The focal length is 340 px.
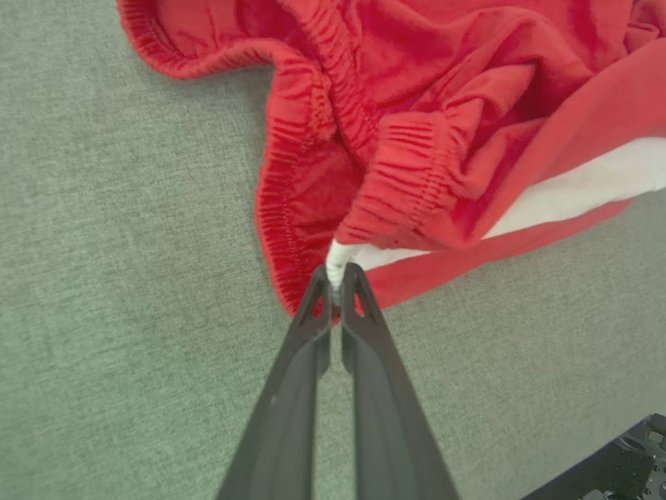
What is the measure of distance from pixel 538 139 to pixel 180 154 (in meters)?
0.134

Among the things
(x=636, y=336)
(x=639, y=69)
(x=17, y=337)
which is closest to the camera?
(x=17, y=337)

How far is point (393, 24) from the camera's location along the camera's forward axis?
137 millimetres

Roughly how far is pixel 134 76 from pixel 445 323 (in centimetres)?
16.3

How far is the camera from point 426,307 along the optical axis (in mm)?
143

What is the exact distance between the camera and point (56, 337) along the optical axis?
109mm

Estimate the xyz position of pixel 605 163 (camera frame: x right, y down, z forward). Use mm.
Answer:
(131, -42, 159)

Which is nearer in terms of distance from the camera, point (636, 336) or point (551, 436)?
point (551, 436)

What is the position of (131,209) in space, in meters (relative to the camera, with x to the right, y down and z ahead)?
(-0.073, -0.015, 0.122)

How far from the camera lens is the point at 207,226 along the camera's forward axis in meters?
0.126

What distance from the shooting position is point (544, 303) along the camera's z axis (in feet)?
0.525

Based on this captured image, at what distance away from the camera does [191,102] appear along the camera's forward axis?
0.135 meters

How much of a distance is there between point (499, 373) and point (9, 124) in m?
0.221

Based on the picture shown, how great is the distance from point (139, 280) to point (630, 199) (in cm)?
24.0

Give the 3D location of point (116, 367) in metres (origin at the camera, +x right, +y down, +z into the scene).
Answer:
(-0.075, 0.041, 0.112)

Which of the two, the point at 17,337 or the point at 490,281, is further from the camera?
the point at 490,281

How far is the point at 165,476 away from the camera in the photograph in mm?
111

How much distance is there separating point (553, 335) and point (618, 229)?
0.076m

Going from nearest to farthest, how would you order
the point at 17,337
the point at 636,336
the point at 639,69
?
1. the point at 17,337
2. the point at 639,69
3. the point at 636,336

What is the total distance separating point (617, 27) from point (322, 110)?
6.90 inches

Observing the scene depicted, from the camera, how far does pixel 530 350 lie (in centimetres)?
15.3

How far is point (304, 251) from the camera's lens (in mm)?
131

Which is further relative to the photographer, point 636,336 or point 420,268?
point 636,336
